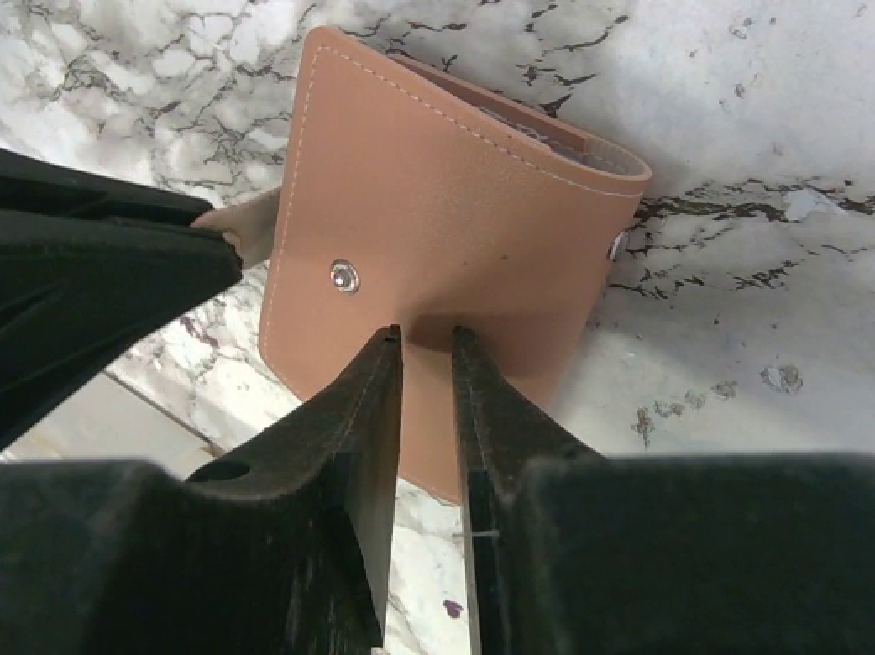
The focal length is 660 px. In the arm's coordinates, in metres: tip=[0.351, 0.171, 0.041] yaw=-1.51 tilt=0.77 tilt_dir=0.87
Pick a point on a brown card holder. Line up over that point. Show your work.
Brown card holder: at (442, 209)
Spot straight below the gripper: (435, 337)
Offset right in the image: about 0.005 m
Offset up in the image: about 0.033 m
Image right, in the arm's axes = (cos(yaw), sin(yaw)) = (cos(-1.51), sin(-1.51)) = (0.061, -0.998)
Image up, in the arm's axes = (-sin(yaw), cos(yaw)) = (0.998, 0.061)
Move = offset right * image right + offset up * image up = 0.005 * (0.061, -0.998) + 0.033 * (0.998, 0.061) = (0.033, -0.003) m
New position = tip + move = (0.351, 0.171) + (0.033, -0.003) = (0.384, 0.168) m
Length of the move = sqrt(0.033^2 + (-0.003)^2) = 0.033 m
Lined up before moving (within 0.02 m)? 0.033 >= 0.02, so no
